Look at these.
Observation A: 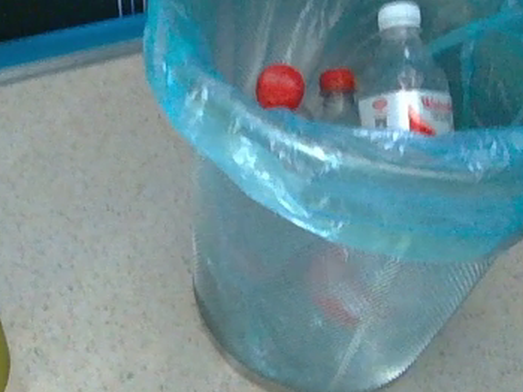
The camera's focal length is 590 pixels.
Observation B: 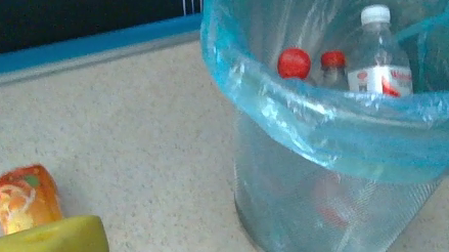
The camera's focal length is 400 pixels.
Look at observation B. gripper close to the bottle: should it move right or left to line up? right
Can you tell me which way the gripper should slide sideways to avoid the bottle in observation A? left
